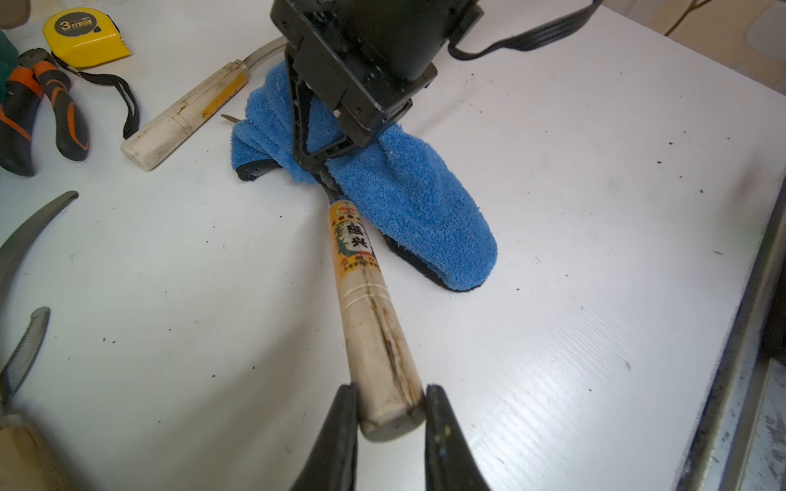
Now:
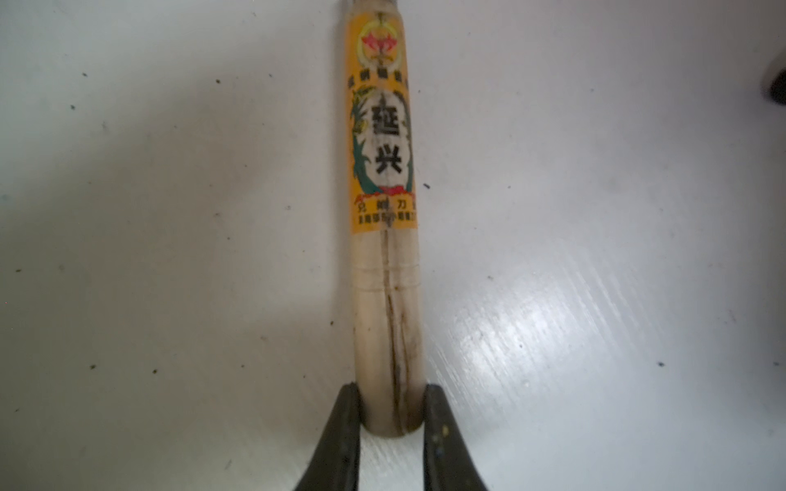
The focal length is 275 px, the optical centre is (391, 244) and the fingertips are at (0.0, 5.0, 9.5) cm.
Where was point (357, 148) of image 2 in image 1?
[339, 242]
